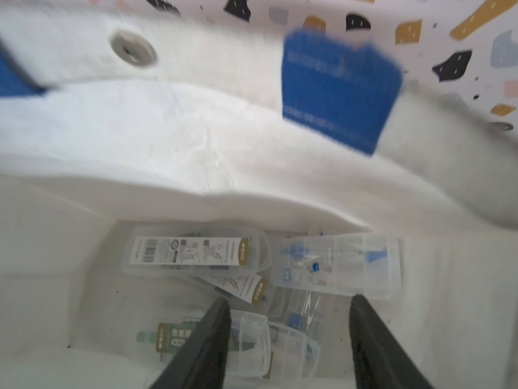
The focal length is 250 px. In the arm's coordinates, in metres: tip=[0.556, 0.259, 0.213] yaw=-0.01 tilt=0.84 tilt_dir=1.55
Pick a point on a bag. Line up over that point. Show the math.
Bag: pixel (170, 130)
Spot straight below the gripper: (290, 288)
Offset right in the image ≈ -0.066 m
Offset up in the image ≈ 0.079 m
Image right, in the arm's axes = (cos(yaw), sin(yaw)) = (cos(-0.01), sin(-0.01)) = (1.000, -0.010)
Image up, in the arm's axes = (-sin(yaw), cos(yaw)) = (0.010, 1.000)
Move = offset right × image right + offset up × image up = -0.066 × (1.000, -0.010) + 0.079 × (0.010, 1.000) = (-0.065, 0.080) m
New position = tip + move = (0.556, 0.259) + (-0.065, 0.080) = (0.491, 0.339) m
Distance to move = √((-0.065)² + 0.080²) = 0.103 m
Lined up before the move (within 0.02 m)? 0.103 ≥ 0.02, so no
